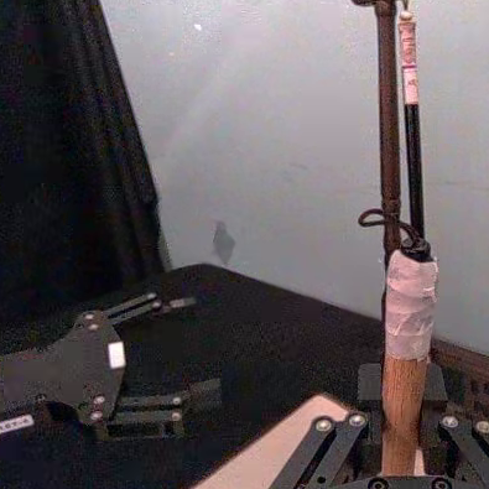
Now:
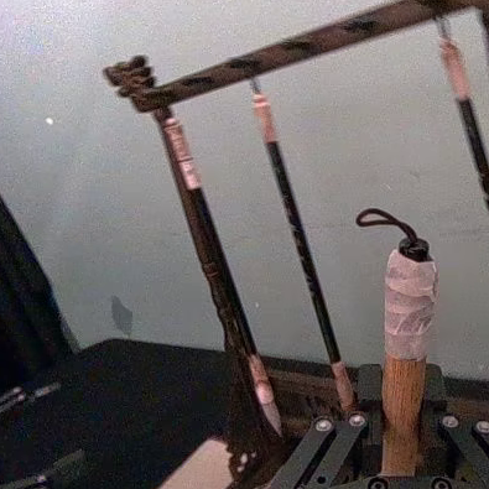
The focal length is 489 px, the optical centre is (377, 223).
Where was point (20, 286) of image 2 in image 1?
[131, 192]
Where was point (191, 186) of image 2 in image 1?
[408, 100]
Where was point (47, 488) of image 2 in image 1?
[182, 413]
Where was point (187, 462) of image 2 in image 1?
[293, 412]
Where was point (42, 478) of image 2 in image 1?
[177, 400]
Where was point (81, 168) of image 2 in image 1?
[219, 81]
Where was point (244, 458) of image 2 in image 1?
hidden
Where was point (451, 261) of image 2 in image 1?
out of view
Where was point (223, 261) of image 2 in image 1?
[418, 200]
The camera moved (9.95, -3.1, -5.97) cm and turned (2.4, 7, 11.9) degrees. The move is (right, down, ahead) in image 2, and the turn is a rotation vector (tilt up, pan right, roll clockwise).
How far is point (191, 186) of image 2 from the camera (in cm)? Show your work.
Same point in image 1: (408, 100)
Lens distortion: small
With the camera's turn undone = (408, 100) rotated by (-2.4, -7, -11.9) degrees = (325, 124)
Shift in x = 325 − 191 = 134 px
Pixels from centre = 325 − 377 = -52 px
Depth = (focal length × move right − pixels from centre × move ahead) ÷ shift = (489 × 9.95 − (-52) × (-5.97)) ÷ 134 = (4865.55 − 310.44) ÷ 134 = 4555.11 ÷ 134 = 34.0 cm
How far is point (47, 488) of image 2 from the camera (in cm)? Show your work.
Same point in image 1: (182, 413)
Lens distortion: small
With the camera's turn undone = (182, 413) rotated by (-2.4, -7, -11.9) degrees = (155, 494)
Shift in x = 155 − 47 = 108 px
Pixels from centre = 155 − 377 = -222 px
Depth = (focal length × move right − pixels from centre × move ahead) ÷ shift = (489 × 9.95 − (-222) × (-5.97)) ÷ 108 = (4865.55 − 1325.34) ÷ 108 = 3540.21 ÷ 108 = 32.8 cm
